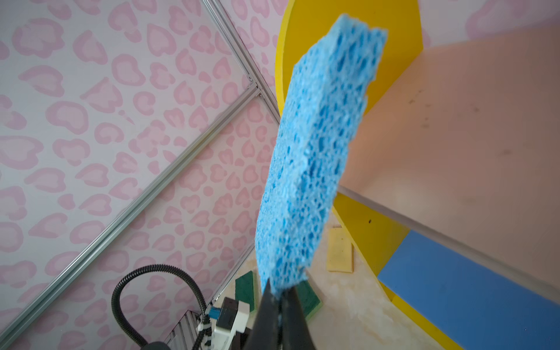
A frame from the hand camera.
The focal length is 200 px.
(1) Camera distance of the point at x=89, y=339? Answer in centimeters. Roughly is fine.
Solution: Around 57 centimeters
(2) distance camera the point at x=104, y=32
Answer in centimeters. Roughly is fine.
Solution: Around 47 centimeters
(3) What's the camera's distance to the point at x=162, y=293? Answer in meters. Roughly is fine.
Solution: Around 0.67 meters
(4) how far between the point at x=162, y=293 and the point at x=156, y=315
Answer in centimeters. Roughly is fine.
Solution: Around 8 centimeters
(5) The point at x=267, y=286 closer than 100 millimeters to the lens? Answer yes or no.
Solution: Yes
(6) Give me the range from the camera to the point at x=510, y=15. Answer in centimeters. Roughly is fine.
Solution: Around 26 centimeters
